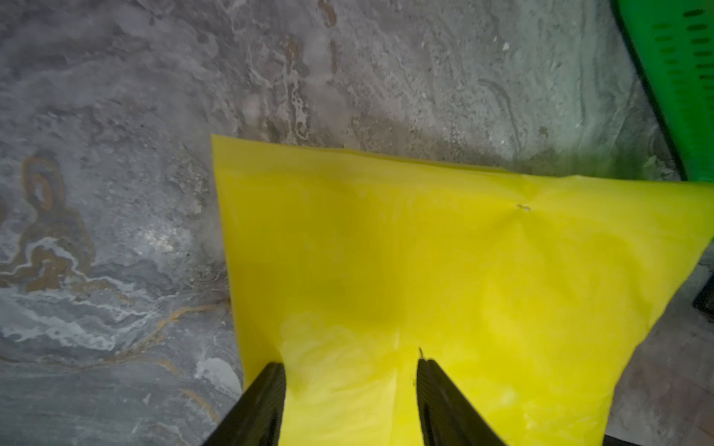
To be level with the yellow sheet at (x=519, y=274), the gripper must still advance 50 mm.
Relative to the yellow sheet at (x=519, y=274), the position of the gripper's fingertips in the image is lower.
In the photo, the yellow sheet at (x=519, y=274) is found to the right of the gripper.
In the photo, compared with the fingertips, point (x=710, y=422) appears lower.
